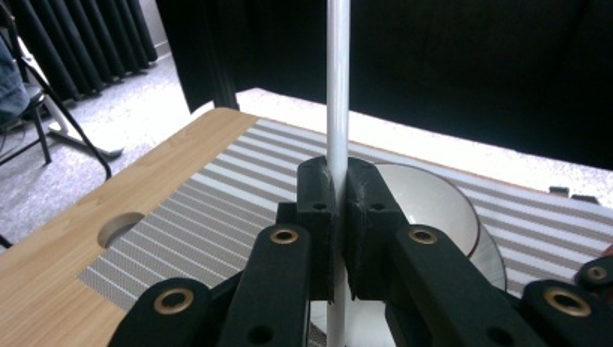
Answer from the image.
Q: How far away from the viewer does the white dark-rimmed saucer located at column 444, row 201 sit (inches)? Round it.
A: 10 in
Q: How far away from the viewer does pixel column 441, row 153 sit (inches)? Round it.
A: 53 in
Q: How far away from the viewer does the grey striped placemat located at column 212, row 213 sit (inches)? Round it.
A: 14 in
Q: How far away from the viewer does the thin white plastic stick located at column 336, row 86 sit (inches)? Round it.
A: 4 in
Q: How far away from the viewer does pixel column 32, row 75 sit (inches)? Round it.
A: 44 in
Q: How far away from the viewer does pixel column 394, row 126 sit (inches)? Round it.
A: 59 in
